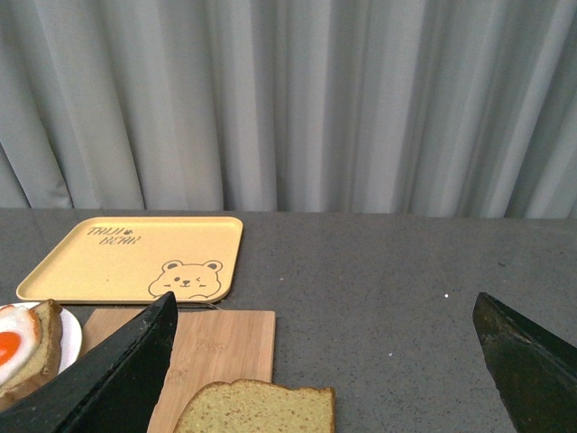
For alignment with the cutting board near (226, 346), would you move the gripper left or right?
left

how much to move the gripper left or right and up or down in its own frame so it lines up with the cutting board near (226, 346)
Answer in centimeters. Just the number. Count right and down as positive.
[-8.1, 26.6]

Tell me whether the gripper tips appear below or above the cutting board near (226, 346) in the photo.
above

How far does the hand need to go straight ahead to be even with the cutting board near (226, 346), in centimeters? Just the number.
21.1

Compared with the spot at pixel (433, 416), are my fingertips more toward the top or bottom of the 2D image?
top

